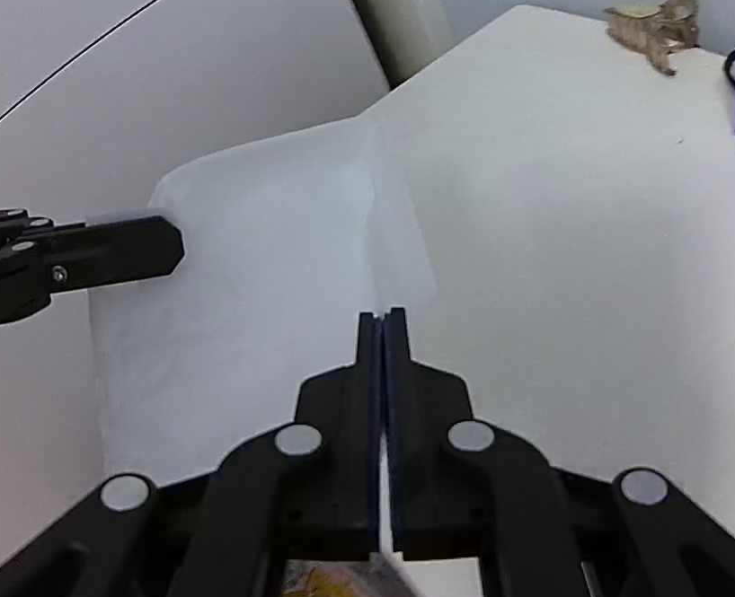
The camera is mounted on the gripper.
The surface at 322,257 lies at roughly 16.9 centimeters from the camera.
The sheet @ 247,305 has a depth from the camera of 16.4 centimeters.
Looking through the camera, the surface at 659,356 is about 19.9 centimeters away.
